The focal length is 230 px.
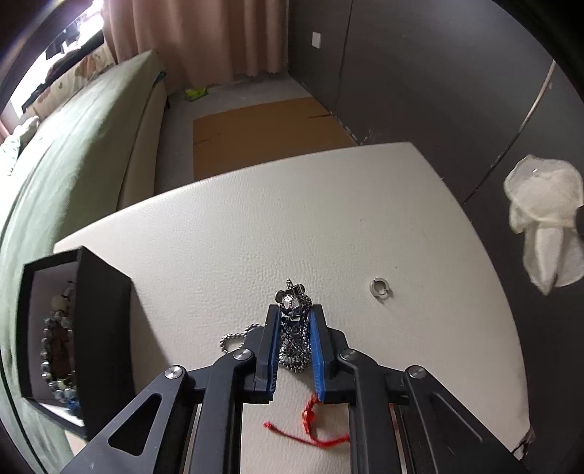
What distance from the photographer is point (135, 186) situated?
19.16 inches

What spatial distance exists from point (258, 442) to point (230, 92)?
1.57m

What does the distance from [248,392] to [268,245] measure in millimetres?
113

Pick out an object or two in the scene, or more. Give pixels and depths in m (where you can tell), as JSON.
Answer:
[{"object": "silver chain necklace", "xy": [295, 343]}, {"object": "open black jewelry box", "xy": [102, 292], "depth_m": 0.106}, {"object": "white table", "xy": [256, 226], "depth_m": 0.171}, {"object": "green-covered bed", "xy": [73, 153]}, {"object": "small silver ring", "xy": [380, 286]}, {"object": "beaded bracelet", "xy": [58, 350]}]

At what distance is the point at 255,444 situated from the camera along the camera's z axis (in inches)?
4.10

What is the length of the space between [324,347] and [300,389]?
63 mm

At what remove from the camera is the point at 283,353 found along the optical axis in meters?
0.12

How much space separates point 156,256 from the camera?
158mm

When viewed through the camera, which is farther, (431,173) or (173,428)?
(431,173)

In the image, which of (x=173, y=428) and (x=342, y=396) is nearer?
(x=173, y=428)

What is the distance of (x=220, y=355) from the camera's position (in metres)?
0.13

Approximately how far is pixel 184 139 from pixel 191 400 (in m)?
1.16

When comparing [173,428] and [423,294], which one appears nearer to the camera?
[173,428]

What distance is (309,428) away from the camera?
0.354 feet

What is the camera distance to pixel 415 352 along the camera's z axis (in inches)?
5.17

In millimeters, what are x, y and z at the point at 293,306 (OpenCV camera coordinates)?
(0, 28, 116)

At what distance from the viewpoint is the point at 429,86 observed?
1.347 feet

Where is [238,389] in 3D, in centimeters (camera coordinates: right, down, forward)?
(-1.9, 4.6, 6.5)
